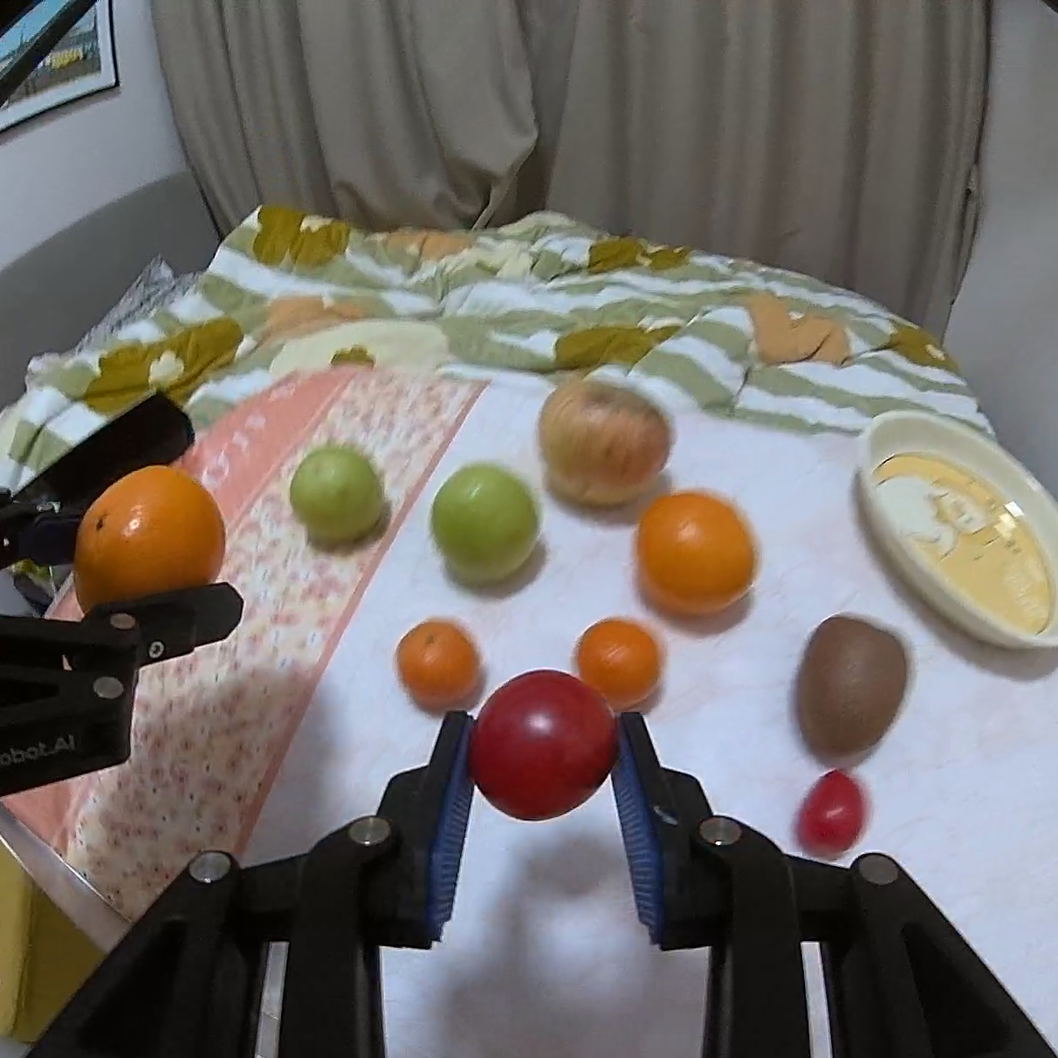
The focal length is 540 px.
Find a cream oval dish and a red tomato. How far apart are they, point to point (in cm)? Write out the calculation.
Cream oval dish: pixel (971, 530), depth ≈ 27.6 cm
Red tomato: pixel (544, 742), depth ≈ 10.3 cm
Offset across the image ≈ 30.4 cm
Depth offset = 27.6 - 10.3 = 17.3 cm
Straight-line distance = √(offset across the image² + depth offset²) = √(30.4² + 17.3²) = 35.0 cm
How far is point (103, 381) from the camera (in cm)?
67.1
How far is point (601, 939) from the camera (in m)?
0.167
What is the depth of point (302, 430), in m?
0.350
